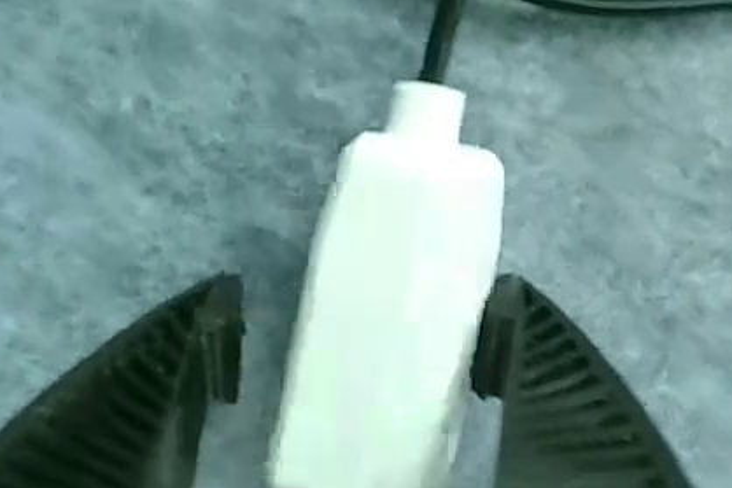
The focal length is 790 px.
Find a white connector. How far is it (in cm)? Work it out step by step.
Position in the image: (403, 266)
Endpoints: (305, 285), (479, 324)
Apparent span = sqrt((479 - 305)^2 + (324 - 285)^2) = 178 px
Physical span: about 2.4 cm
Distance = focal length * physical span / apparent span = 790 * 2.4 / 178 = 10.7 cm
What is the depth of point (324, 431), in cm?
10.6
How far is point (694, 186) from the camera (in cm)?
12.9
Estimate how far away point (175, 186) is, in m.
0.12
